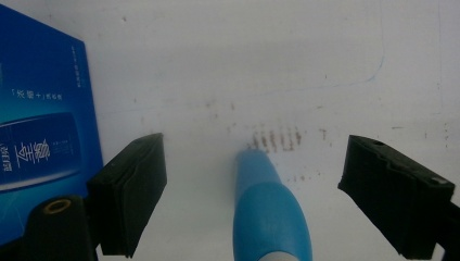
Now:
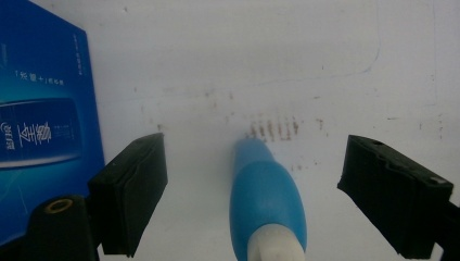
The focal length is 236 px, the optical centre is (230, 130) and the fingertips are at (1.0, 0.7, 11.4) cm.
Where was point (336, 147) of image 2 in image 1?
[340, 157]
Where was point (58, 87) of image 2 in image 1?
[56, 102]
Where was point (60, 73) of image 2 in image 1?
[58, 87]
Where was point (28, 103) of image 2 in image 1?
[26, 122]
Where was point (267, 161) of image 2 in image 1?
[271, 182]
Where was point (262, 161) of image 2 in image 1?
[266, 182]
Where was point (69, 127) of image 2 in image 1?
[69, 142]
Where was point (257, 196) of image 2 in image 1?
[261, 223]
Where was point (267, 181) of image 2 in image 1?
[271, 204]
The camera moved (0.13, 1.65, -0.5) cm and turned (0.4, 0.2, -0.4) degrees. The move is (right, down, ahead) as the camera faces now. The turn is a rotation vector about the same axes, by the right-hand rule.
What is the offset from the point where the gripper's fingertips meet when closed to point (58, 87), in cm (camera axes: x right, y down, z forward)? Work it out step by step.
In image 1: (56, 102)
Lens distortion: small
With the camera's turn undone = (56, 102) rotated by (-0.4, -0.2, 0.4) degrees = (55, 102)
Shift in y = 102 - 87 = 15 px
Pixels from centre = 102 - 130 = -28 px
Depth = (focal length × move down - pixels from centre × move ahead) / shift = (236 × 1.65 - (-28) × (-0.5)) / 15 = (389.4 - 14) / 15 = 375.4 / 15 = 25.0 cm
Right of the camera ≈ -18.4 cm
Down from the camera ≈ -4.6 cm
From the fingertips = (right, down, depth) - fingertips = (-18.4, -4.6, 25.0) - (1.0, 0.7, 11.4) = (-19.4, -5.3, 13.6) cm
Would the fingertips close on that exact spot? no
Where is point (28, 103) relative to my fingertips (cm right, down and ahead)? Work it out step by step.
In image 1: (26, 122)
Lens distortion: small
With the camera's turn undone = (26, 122) rotated by (-0.4, -0.2, 0.4) degrees = (25, 122)
Shift in y = 122 - 103 = 19 px
Pixels from centre = 122 - 130 = -8 px
Depth = (focal length × move down - pixels from centre × move ahead) / shift = (236 × 1.65 - (-8) × (-0.5)) / 19 = (389.4 - 4) / 19 = 385.4 / 19 = 20.3 cm
Right of the camera = (x - centre x) × depth / focal length = (28 - 230) × 20.3 / 236 = -17.4 cm
Down from the camera = (y - centre y) × depth / focal length = (103 - 130) × 20.3 / 236 = -2.3 cm
From the fingertips = (right, down, depth) - fingertips = (-17.4, -2.3, 20.3) - (1.0, 0.7, 11.4) = (-18.4, -3.0, 8.9) cm
Would the fingertips close on that exact spot? no
